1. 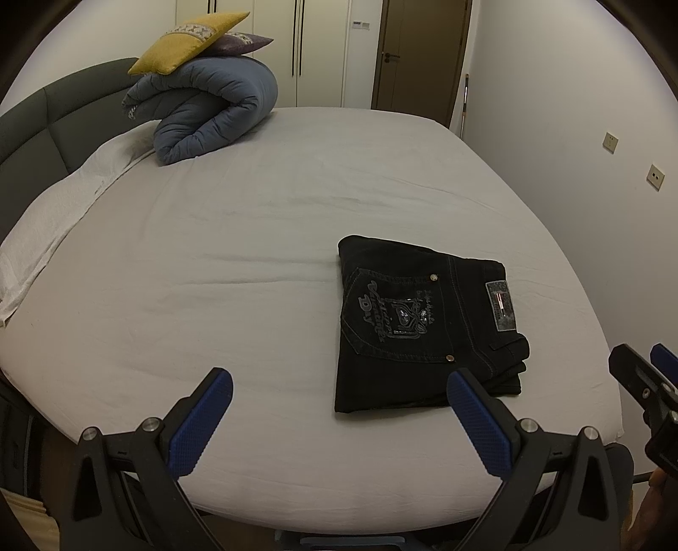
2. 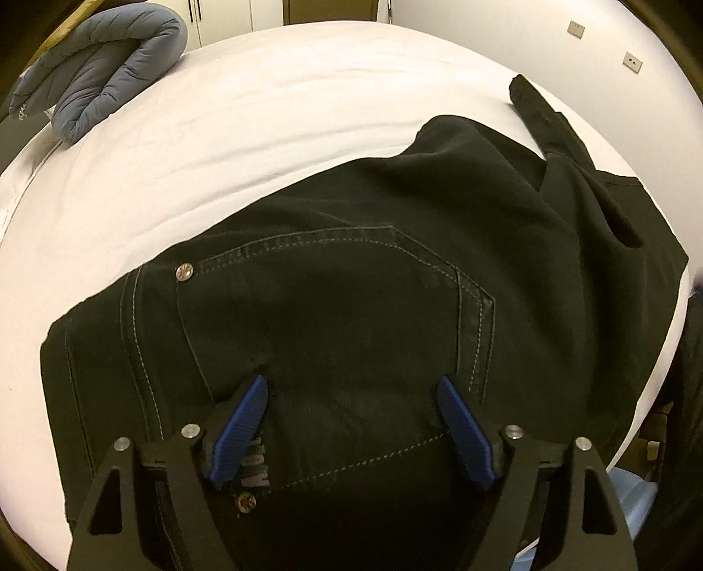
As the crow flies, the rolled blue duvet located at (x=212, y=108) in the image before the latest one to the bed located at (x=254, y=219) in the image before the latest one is 68 cm.
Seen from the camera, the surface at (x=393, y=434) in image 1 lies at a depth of 25 cm.
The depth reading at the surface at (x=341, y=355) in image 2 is 13 cm.
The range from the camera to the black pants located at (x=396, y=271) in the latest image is 15 cm.
